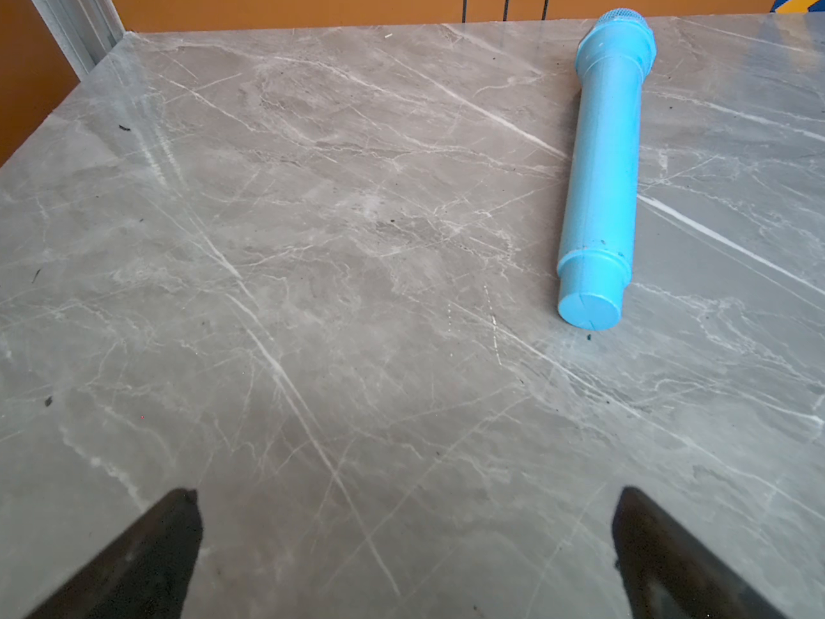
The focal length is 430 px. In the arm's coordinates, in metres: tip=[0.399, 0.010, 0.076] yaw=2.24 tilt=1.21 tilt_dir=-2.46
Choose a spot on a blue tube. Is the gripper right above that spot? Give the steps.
Blue tube: pixel (615, 57)
Going straight down, the gripper lands at: (408, 573)
Error right in the image ≈ 0.133 m
Error up in the image ≈ 0.241 m
Image right, in the arm's axes = (cos(yaw), sin(yaw)) = (cos(2.24), sin(2.24)) = (-0.620, 0.784)
Image up, in the arm's axes = (-sin(yaw), cos(yaw)) = (-0.784, -0.620)
Move = error right * image right + error up * image up = 0.133 * (-0.620, 0.784) + 0.241 * (-0.784, -0.620) = (-0.271, -0.045) m
Target = tip + move = (0.399, 0.010) + (-0.271, -0.045) = (0.128, -0.035) m
Distance to move = sqrt((-0.271)^2 + (-0.045)^2) = 0.275 m
Lined up (within 0.02 m)? 0.275 >= 0.02, so no
